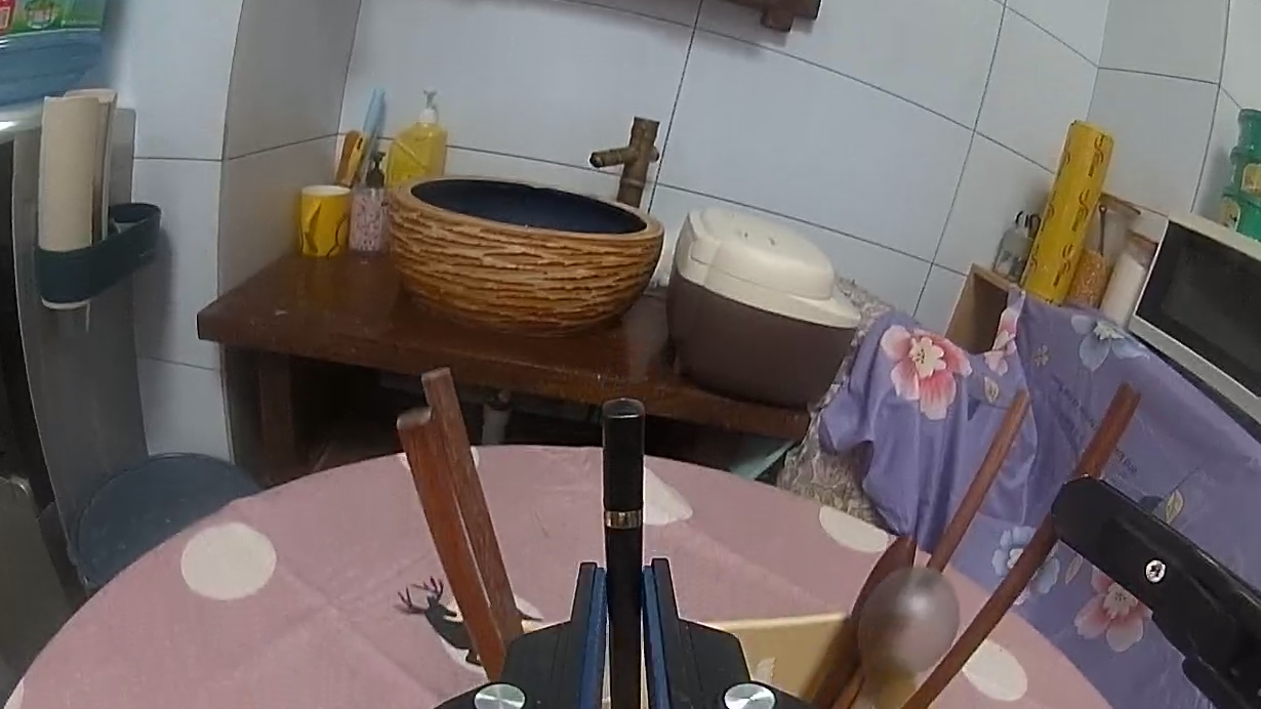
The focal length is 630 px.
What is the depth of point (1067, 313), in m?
0.884
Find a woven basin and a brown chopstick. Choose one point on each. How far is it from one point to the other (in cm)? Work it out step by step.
Woven basin: pixel (512, 256), depth ≈ 68.9 cm
Brown chopstick: pixel (1122, 409), depth ≈ 12.9 cm
Gap in the image plane ≈ 31.7 cm
Depth gap = 68.9 - 12.9 = 56.0 cm
Straight-line distance = √(gap in the image plane² + depth gap²) = √(31.7² + 56.0²) = 64.3 cm
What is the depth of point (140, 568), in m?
0.314
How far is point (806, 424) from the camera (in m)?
0.774
